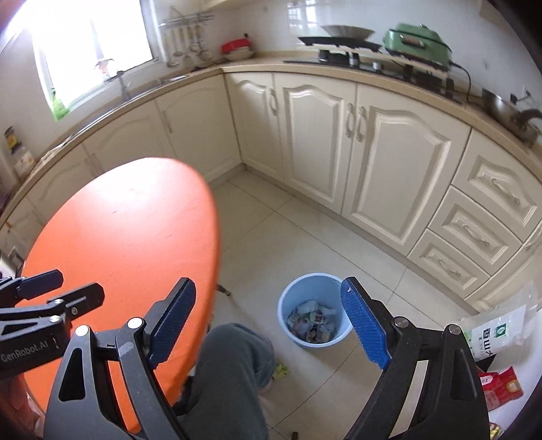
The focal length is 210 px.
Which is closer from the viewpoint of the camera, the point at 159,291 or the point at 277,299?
the point at 159,291

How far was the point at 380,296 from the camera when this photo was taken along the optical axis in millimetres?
803

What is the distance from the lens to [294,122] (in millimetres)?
883

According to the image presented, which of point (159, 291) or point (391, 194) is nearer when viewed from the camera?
point (159, 291)

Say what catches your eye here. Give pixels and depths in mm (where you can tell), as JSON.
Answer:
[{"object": "yellow-green scrap", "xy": [280, 370], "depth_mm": 651}, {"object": "rice bag", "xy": [495, 335]}, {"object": "light blue trash bin", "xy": [313, 316], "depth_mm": 749}]

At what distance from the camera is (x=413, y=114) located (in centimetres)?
45.9

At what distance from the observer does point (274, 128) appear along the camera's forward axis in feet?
3.30

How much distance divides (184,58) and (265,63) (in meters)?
0.87

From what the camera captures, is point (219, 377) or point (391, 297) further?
point (391, 297)

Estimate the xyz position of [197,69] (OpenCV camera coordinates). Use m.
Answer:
(-0.520, -1.165, 1.208)

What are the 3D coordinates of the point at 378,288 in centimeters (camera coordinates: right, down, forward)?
(51.8, 30.4, 83.2)

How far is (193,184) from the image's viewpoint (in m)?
0.30

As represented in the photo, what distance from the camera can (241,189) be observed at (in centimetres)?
141.0

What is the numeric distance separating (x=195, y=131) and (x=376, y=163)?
966 mm

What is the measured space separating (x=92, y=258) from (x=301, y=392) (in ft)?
2.60

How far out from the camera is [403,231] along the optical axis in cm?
76.6

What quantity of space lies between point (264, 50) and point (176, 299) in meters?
1.83

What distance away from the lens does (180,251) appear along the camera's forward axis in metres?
0.22
